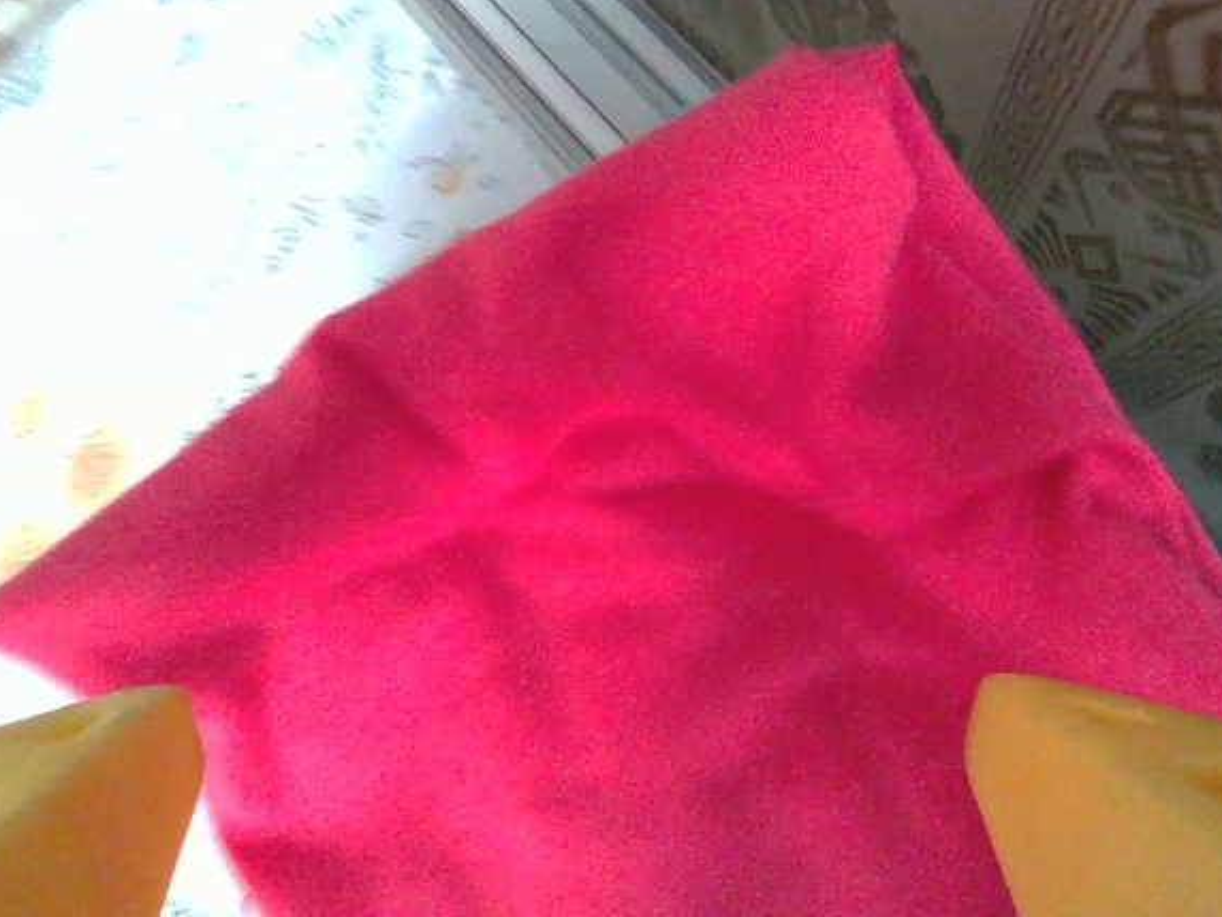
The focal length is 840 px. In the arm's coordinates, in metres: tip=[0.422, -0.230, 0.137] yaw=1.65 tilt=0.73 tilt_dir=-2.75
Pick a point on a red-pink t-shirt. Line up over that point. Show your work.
Red-pink t-shirt: pixel (676, 533)
Where the gripper would land: (649, 690)
Gap right in the picture: about 0.006 m
Gap up in the picture: about 0.025 m
Picture right, in the arm's axes = (cos(yaw), sin(yaw)) = (cos(1.65), sin(1.65)) = (-0.079, 0.997)
Picture up, in the arm's axes = (-sin(yaw), cos(yaw)) = (-0.997, -0.079)
Move = gap right * picture right + gap up * picture up = 0.006 * (-0.079, 0.997) + 0.025 * (-0.997, -0.079) = (-0.025, 0.004) m
Target = tip + move = (0.422, -0.230) + (-0.025, 0.004) = (0.397, -0.226) m
Distance to move = sqrt((-0.025)^2 + 0.004^2) = 0.025 m
Lined up to begin with (within 0.02 m)? 0.025 >= 0.02, so no
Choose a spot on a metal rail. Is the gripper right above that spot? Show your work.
Metal rail: pixel (505, 18)
Where the gripper would land: (649, 690)
Gap right in the picture: about -0.054 m
Gap up in the picture: about 0.197 m
Picture right, in the arm's axes = (cos(yaw), sin(yaw)) = (cos(1.65), sin(1.65)) = (-0.079, 0.997)
Picture up, in the arm's axes = (-sin(yaw), cos(yaw)) = (-0.997, -0.079)
Move = gap right * picture right + gap up * picture up = -0.054 * (-0.079, 0.997) + 0.197 * (-0.997, -0.079) = (-0.192, -0.069) m
Target = tip + move = (0.422, -0.230) + (-0.192, -0.069) = (0.230, -0.299) m
Distance to move = sqrt((-0.192)^2 + (-0.069)^2) = 0.204 m
Lined up (within 0.02 m)? 0.204 >= 0.02, so no
